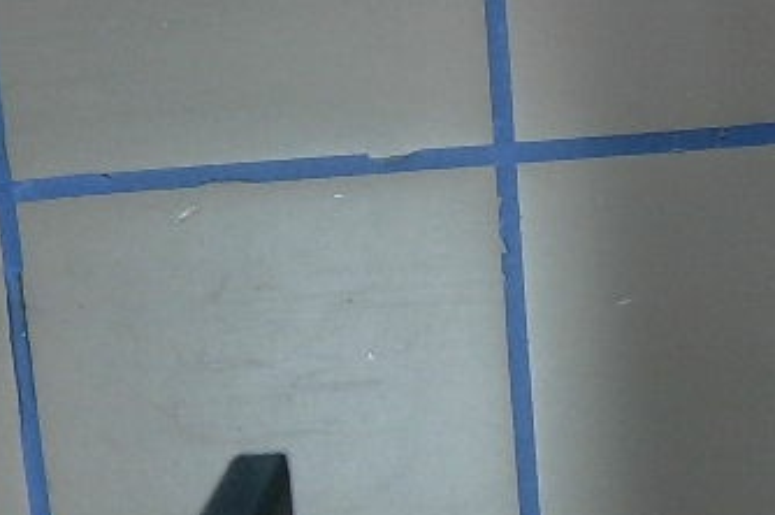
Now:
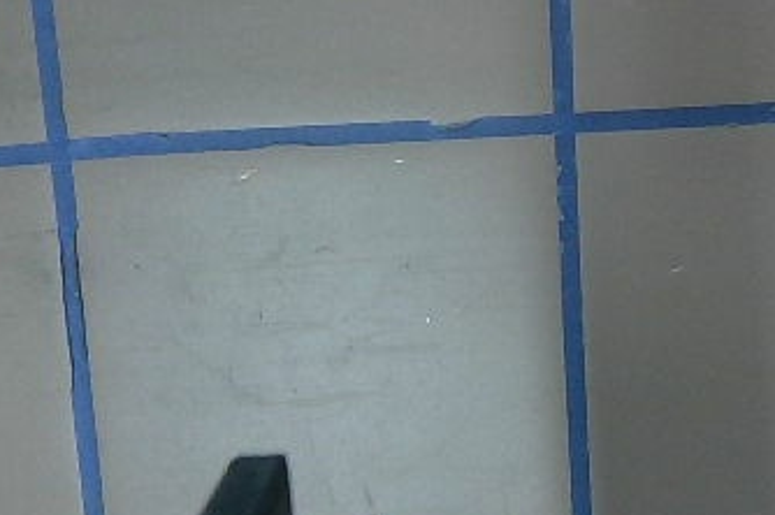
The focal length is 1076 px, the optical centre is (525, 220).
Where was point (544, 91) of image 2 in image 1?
[483, 122]
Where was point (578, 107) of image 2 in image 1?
[519, 137]
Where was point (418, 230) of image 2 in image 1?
[360, 265]
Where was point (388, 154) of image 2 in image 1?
[327, 188]
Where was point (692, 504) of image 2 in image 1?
out of view
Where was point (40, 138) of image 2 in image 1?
out of view
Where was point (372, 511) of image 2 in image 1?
out of view
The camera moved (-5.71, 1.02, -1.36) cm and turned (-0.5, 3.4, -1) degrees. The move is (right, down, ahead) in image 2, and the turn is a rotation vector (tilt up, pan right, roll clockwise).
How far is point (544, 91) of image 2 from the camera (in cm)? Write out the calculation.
In image 1: (483, 122)
Lens distortion: small
Corrected for the turn = (483, 122) rotated by (0.5, -3.4, 1) degrees = (421, 111)
Shift in x = 421 - 544 = -123 px
Pixels from centre = 421 - 525 = -104 px
Depth = (focal length * move right - pixels from centre * move ahead) / shift = (1076 * (-5.71) - (-104) * (-1.36)) / (-123) = (-6143.96 - 141.44) / (-123) = -6285.4 / (-123) = 51.1 cm
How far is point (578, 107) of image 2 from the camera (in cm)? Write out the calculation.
In image 1: (519, 137)
Lens distortion: small
Corrected for the turn = (519, 137) rotated by (0.5, -3.4, 1) degrees = (457, 127)
Shift in x = 457 - 578 = -121 px
Pixels from centre = 457 - 525 = -68 px
Depth = (focal length * move right - pixels from centre * move ahead) / shift = (1076 * (-5.71) - (-68) * (-1.36)) / (-121) = (-6143.96 - 92.48) / (-121) = -6236.44 / (-121) = 51.5 cm
